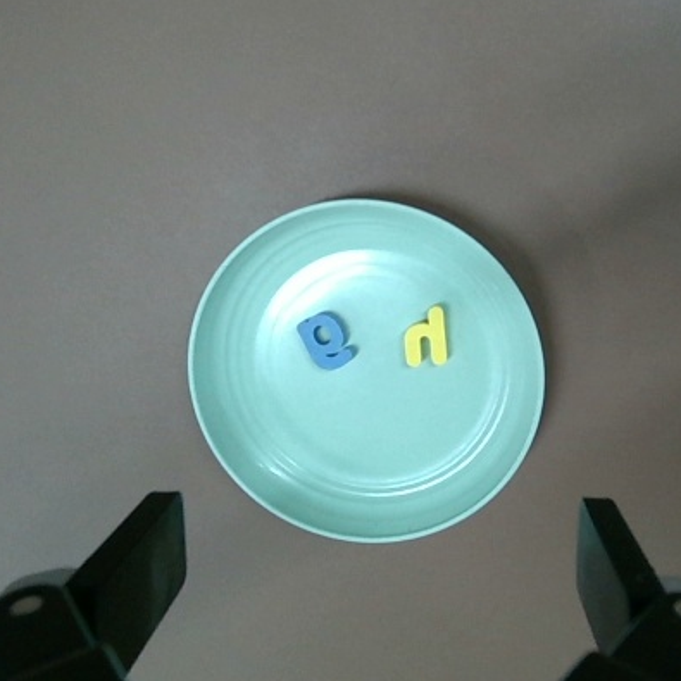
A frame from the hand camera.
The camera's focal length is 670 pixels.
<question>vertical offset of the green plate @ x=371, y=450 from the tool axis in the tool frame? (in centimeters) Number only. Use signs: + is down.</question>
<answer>6.1</answer>
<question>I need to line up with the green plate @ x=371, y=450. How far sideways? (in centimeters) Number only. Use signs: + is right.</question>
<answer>-2.3</answer>
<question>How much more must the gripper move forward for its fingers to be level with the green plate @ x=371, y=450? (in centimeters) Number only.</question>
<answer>23.0</answer>
